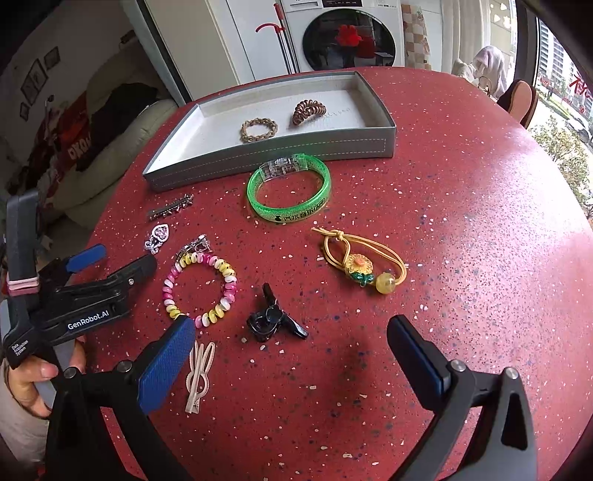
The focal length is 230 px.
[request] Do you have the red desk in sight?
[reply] yes
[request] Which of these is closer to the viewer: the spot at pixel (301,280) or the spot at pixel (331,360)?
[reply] spot at pixel (331,360)
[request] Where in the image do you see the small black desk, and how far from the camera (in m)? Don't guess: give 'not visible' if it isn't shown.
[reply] not visible
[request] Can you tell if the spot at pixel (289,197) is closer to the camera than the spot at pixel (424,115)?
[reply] yes
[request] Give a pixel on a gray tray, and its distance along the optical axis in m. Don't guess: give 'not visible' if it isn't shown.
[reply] (371,143), 0.185 m
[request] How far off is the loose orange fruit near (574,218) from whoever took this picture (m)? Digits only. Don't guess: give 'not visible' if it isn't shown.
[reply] not visible
